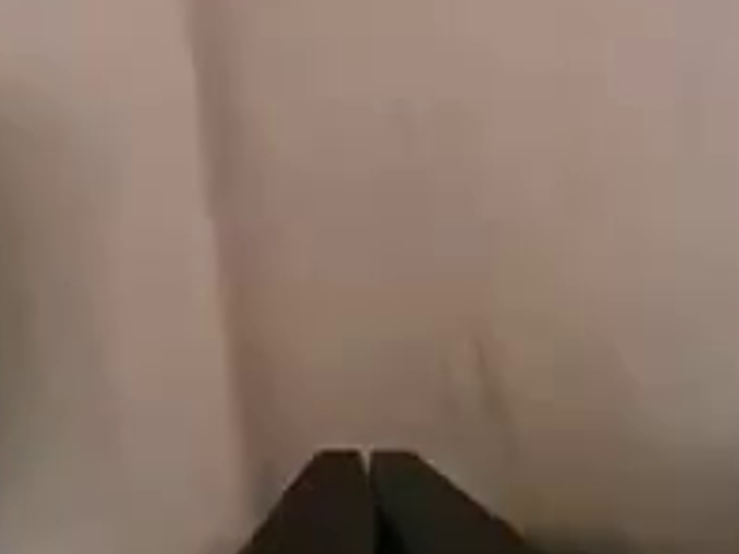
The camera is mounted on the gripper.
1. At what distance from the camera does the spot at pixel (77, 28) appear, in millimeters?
148
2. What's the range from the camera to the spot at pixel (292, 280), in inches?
5.9
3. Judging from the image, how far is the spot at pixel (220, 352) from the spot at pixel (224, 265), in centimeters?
1.1
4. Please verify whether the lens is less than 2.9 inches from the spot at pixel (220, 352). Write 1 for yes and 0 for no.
0
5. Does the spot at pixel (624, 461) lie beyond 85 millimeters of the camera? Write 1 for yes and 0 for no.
1
